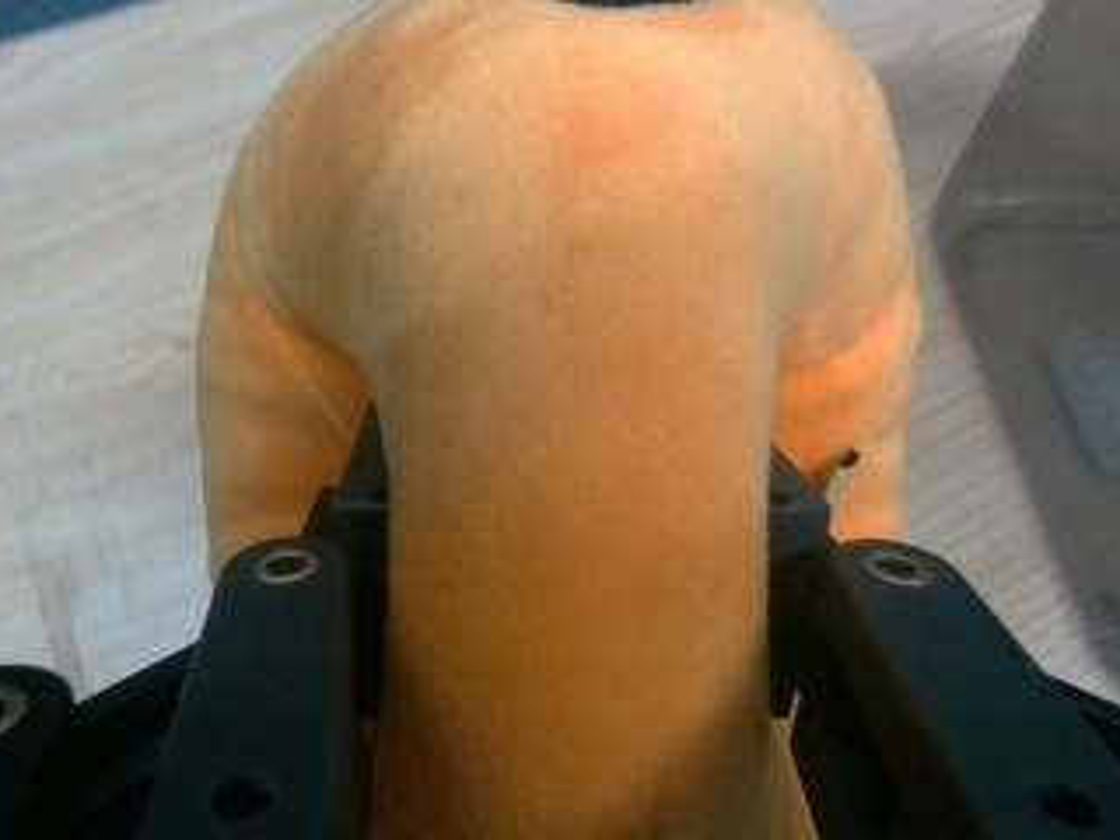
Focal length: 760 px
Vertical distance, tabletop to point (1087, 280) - 0 mm
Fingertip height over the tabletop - 121 mm
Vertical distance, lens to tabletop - 224 mm
